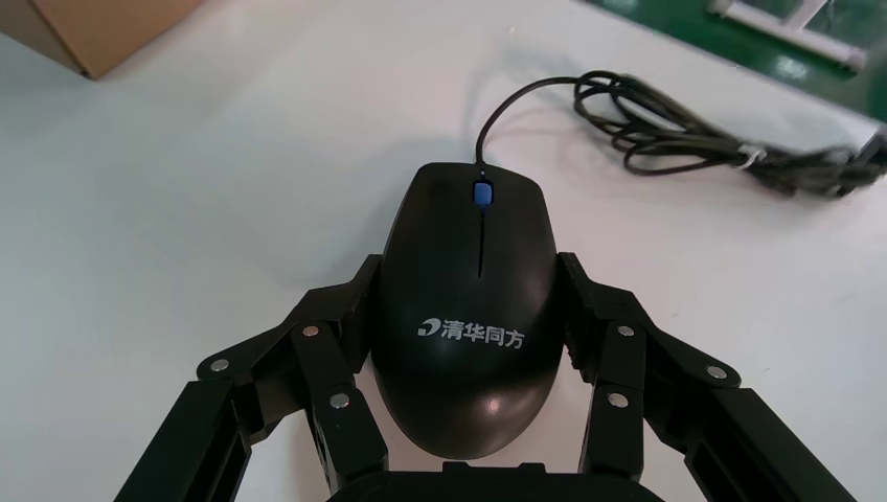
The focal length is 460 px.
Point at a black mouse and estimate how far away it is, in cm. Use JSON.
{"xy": [467, 347], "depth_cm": 12.1}
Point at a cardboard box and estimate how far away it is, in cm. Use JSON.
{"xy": [87, 33], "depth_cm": 20.4}
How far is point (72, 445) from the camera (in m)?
0.140
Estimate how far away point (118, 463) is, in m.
0.139
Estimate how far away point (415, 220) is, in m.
0.146
